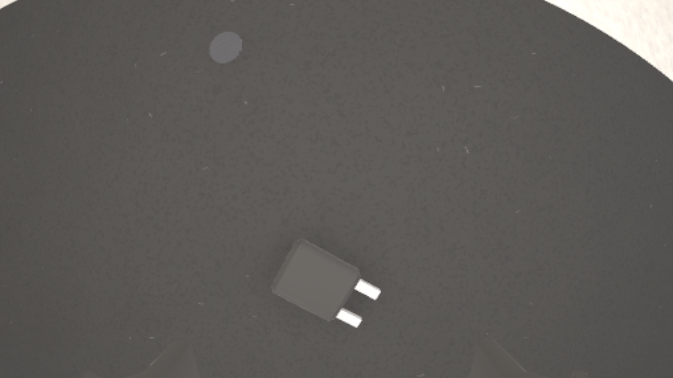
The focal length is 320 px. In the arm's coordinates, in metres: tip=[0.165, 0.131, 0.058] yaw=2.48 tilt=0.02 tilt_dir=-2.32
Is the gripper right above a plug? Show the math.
Plug: at (320, 283)
Spot straight below the gripper: (333, 276)
Offset right in the picture ≈ -0.008 m
Offset up in the picture ≈ -0.003 m
Picture right, in the arm's axes = (cos(yaw), sin(yaw)) = (cos(2.48), sin(2.48)) = (-0.789, 0.614)
Picture up, in the arm's axes = (-sin(yaw), cos(yaw)) = (-0.614, -0.789)
Move = offset right × picture right + offset up × picture up = -0.008 × (-0.789, 0.614) + (-0.003) × (-0.614, -0.789) = (0.008, -0.003) m
New position = tip + move = (0.165, 0.131) + (0.008, -0.003) = (0.173, 0.128) m
Distance to move = √(0.008² + (-0.003)²) = 0.009 m
Lined up (within 0.02 m)? 0.009 < 0.02, so yes
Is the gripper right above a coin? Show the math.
Coin: at (225, 48)
Spot straight below the gripper: (333, 276)
Offset right in the picture ≈ -0.065 m
Offset up in the picture ≈ 0.139 m
Picture right, in the arm's axes = (cos(yaw), sin(yaw)) = (cos(2.48), sin(2.48)) = (-0.789, 0.614)
Picture up, in the arm's axes = (-sin(yaw), cos(yaw)) = (-0.614, -0.789)
Move = offset right × picture right + offset up × picture up = -0.065 × (-0.789, 0.614) + 0.139 × (-0.614, -0.789) = (-0.034, -0.150) m
New position = tip + move = (0.165, 0.131) + (-0.034, -0.150) = (0.131, -0.019) m
Distance to move = √((-0.034)² + (-0.150)²) = 0.154 m
Lined up (within 0.02 m)? 0.154 ≥ 0.02, so no
